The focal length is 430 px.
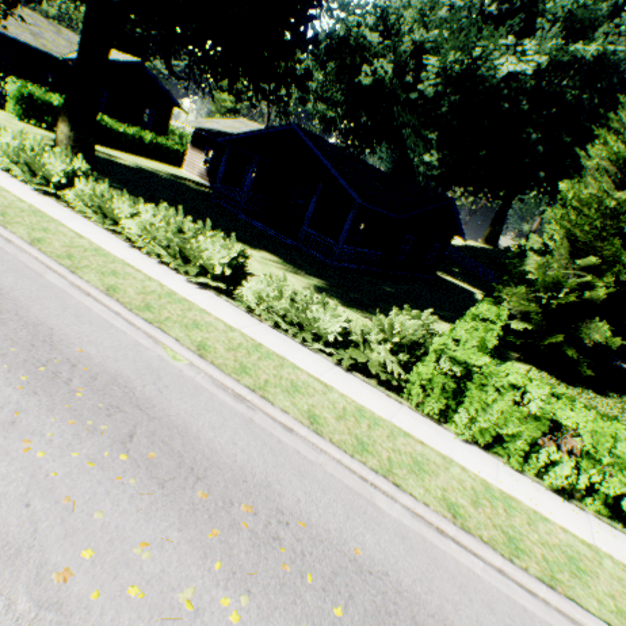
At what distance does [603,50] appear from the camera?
28364mm

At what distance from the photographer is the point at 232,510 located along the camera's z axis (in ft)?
16.9

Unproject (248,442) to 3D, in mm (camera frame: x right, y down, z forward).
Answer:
(-977, 1980, 6499)

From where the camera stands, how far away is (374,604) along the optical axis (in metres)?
4.66

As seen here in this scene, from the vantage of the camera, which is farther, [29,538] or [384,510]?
[384,510]

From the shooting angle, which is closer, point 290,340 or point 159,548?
point 159,548

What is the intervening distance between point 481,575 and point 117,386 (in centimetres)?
585

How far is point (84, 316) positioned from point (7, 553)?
515 cm

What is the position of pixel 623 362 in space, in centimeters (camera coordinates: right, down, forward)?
(2324, 378, 3235)

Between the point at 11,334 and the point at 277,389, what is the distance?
441 centimetres

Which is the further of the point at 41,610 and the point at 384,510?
the point at 384,510

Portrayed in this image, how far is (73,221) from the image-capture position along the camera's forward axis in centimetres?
1290

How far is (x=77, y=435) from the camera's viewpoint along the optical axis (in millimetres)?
5316

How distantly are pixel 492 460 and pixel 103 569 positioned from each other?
24.6ft

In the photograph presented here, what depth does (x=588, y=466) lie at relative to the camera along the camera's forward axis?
825cm

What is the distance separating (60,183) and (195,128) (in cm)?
2206

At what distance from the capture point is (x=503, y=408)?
8771 millimetres

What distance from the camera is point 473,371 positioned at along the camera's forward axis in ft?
30.0

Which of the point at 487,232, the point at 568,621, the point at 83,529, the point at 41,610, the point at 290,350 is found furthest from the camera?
the point at 487,232

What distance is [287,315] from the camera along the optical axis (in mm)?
10895

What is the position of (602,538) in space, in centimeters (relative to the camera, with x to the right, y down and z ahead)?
(517, 405, 759)

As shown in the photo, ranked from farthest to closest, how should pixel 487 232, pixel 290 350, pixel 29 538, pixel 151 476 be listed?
1. pixel 487 232
2. pixel 290 350
3. pixel 151 476
4. pixel 29 538

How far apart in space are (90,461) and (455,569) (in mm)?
4870
